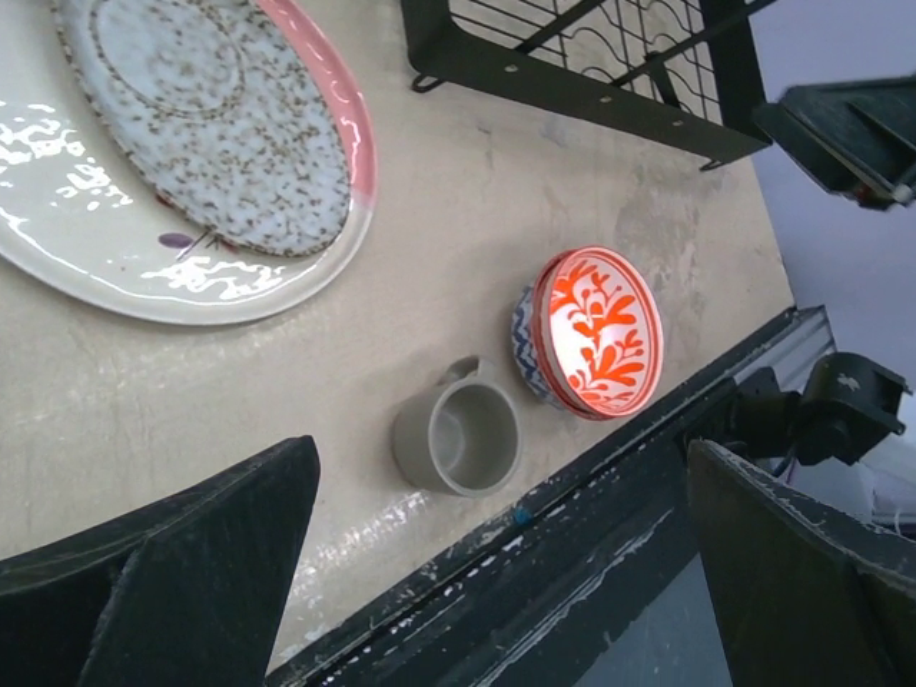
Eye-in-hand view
Q1. Would you need to add to the cream-and-pink plate at column 23, row 163's x-coordinate to reach the centre's x?
A1. yes

Q2. Turning the camera which way, left or right, would fail to move the red-orange patterned bowl at column 600, row 344 toward the centre of the frame?
A2. left

Q3. If this photo were printed as a transparency, would the grey speckled oval dish at column 195, row 82 appear on the left or right when viewed face-down?
A3. right

